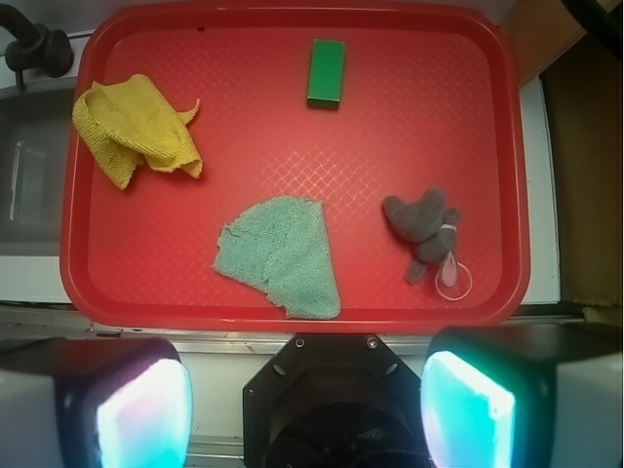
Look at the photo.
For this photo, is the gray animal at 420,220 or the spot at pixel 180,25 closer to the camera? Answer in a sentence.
Out of the gray animal at 420,220 and the spot at pixel 180,25, closest to the camera is the gray animal at 420,220.

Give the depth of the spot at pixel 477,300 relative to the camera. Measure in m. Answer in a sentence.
The spot at pixel 477,300 appears at a camera distance of 0.281 metres.

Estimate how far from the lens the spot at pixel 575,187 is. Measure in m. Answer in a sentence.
The estimated depth of the spot at pixel 575,187 from the camera is 0.270 metres.

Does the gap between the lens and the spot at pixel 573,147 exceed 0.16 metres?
Yep.

